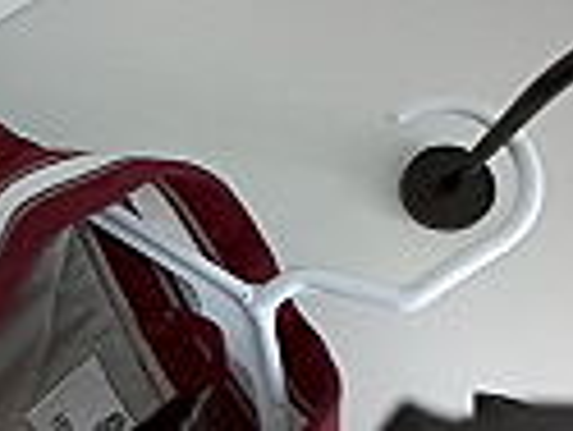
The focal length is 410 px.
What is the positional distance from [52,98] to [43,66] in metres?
0.02

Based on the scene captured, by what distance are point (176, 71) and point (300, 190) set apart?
0.11 meters

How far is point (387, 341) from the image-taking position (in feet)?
0.71

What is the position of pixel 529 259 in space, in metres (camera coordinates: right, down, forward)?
(0.131, 0.024, 0.227)

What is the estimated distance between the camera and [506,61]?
0.26m

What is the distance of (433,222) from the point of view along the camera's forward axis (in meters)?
0.23

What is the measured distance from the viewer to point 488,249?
0.734ft

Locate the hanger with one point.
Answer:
[346,286]

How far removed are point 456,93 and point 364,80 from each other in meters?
0.05

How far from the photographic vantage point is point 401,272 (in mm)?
224

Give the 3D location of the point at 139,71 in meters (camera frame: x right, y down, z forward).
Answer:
(-0.091, -0.090, 0.253)

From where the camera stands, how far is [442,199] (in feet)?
0.75

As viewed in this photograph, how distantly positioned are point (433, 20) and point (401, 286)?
0.17 meters

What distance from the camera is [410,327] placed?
21.8cm

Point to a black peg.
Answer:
[534, 98]

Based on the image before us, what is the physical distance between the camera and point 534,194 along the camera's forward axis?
0.23 m
